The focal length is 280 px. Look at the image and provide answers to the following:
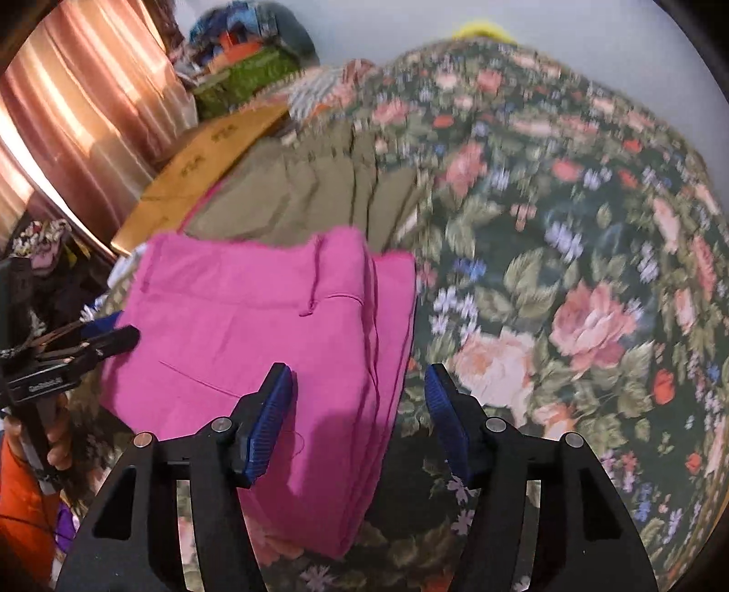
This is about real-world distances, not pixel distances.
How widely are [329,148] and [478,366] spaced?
0.23m

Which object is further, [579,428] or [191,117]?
[191,117]

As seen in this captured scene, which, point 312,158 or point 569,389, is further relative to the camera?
point 312,158

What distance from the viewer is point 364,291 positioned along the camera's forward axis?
0.14 meters

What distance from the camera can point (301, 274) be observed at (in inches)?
5.75

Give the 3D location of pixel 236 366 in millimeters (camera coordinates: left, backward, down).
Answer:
(62, -132, 33)

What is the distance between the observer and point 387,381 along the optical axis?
0.13 m

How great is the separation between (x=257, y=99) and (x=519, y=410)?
41.77 inches

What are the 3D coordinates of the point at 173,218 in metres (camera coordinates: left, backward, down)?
(0.348, -0.437, -0.158)

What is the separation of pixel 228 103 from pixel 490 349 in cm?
156.1

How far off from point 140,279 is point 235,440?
185 mm

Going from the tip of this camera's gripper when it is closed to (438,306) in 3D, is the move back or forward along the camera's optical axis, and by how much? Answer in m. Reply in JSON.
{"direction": "forward", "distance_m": 0.036}

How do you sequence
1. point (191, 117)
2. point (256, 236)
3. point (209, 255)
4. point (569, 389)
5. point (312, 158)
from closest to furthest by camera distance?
point (569, 389), point (209, 255), point (256, 236), point (312, 158), point (191, 117)

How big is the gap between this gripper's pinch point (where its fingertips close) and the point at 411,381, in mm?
29

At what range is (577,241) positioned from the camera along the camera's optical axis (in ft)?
0.46

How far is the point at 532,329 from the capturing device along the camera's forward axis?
5.63 inches

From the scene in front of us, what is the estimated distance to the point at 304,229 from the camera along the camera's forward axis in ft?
0.66

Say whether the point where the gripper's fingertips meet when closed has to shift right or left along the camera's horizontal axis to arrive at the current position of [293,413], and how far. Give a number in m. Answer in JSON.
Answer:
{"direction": "left", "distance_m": 0.027}

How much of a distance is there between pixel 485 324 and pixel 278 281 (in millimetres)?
121

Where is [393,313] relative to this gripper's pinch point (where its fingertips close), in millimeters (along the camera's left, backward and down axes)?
(-19, -20, -30)

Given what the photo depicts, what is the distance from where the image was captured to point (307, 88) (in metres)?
0.65

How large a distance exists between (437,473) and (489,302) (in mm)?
102

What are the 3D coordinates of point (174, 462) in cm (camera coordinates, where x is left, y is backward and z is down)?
(5.1, -5.7, 4.5)

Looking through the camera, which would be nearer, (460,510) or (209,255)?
(460,510)

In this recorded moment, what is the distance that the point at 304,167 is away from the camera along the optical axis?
0.777 ft

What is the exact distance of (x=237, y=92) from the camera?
99.0cm

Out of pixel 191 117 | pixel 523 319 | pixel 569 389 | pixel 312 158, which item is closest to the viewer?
pixel 569 389
